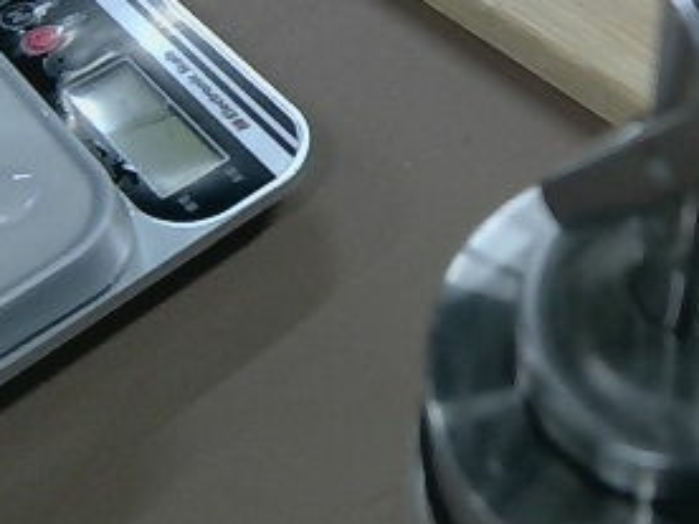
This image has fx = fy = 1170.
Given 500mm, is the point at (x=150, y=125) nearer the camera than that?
yes
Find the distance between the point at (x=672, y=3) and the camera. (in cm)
approximately 8cm
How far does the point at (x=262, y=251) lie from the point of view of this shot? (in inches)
approximately 13in
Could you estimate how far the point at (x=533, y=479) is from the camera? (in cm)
approximately 11cm
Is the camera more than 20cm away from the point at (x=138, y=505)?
yes
